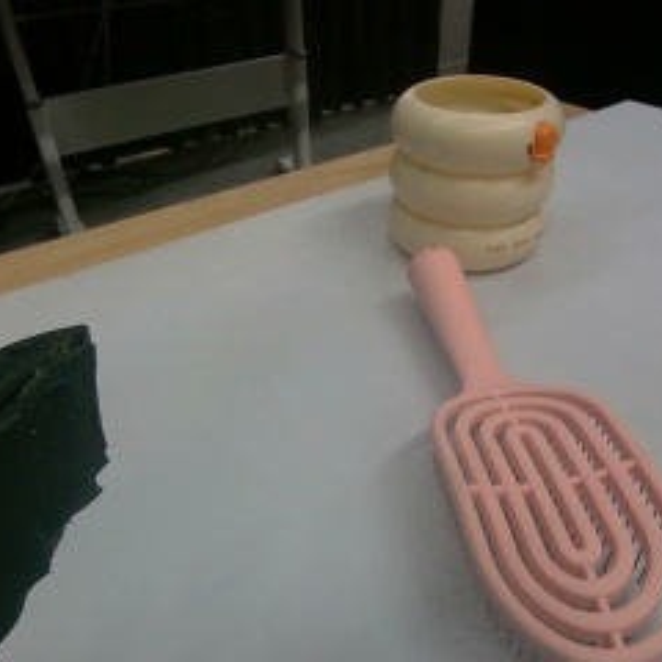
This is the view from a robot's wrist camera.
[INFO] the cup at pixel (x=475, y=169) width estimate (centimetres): 9.7
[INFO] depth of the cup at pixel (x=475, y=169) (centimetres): 33.7
